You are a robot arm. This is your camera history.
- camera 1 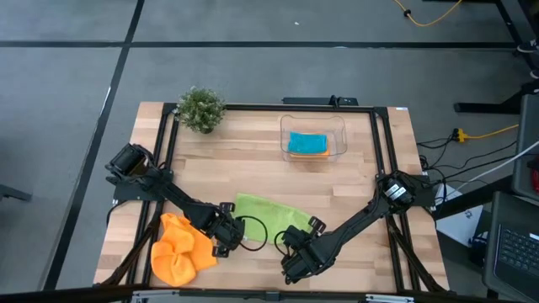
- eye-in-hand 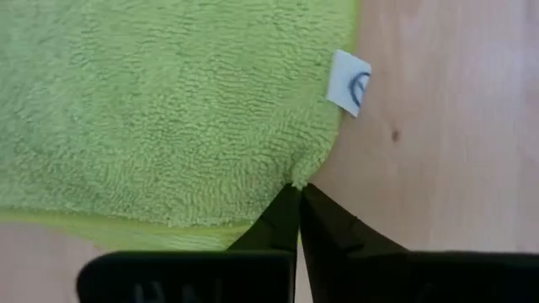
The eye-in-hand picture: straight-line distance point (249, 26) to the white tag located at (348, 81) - 4.0 cm
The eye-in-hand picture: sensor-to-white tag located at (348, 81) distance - 9.6 cm
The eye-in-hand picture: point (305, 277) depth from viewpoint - 10.5 cm
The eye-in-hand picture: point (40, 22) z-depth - 9.7 cm
